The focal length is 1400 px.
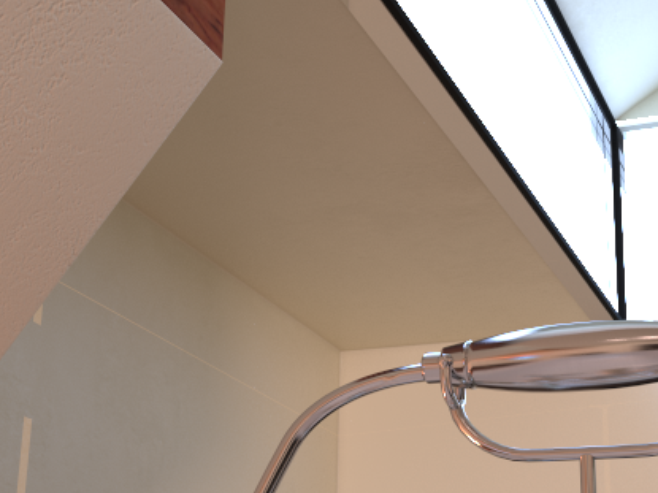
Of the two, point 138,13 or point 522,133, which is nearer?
point 138,13

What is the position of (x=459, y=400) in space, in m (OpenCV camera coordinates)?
(0.06, 0.07, 0.68)

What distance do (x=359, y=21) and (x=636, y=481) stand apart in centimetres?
186

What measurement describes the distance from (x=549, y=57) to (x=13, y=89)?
2.38m

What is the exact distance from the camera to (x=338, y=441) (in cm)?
402

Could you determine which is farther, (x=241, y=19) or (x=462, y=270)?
(x=462, y=270)

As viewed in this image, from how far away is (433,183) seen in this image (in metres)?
2.90

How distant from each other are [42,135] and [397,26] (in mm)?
969

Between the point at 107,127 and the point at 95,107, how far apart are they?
4 centimetres

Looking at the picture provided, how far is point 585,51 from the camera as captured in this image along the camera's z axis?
3.72m

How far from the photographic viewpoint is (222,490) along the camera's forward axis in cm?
328

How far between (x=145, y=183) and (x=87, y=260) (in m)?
0.21

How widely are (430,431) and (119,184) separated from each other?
2484mm

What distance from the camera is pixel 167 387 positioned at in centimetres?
308

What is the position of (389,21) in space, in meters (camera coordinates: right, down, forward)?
(0.09, -0.35, 2.28)

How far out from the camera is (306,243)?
3.25m

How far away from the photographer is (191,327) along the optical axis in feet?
10.6

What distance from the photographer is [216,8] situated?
1619mm

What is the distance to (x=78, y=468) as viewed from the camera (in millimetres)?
2686

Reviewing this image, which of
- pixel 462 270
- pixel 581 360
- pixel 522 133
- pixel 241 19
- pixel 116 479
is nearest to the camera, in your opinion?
pixel 581 360

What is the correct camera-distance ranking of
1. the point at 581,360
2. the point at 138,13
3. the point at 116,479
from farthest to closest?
the point at 116,479
the point at 138,13
the point at 581,360

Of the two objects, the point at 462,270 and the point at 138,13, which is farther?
the point at 462,270

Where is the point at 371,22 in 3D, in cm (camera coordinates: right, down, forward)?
(6, -35, 228)
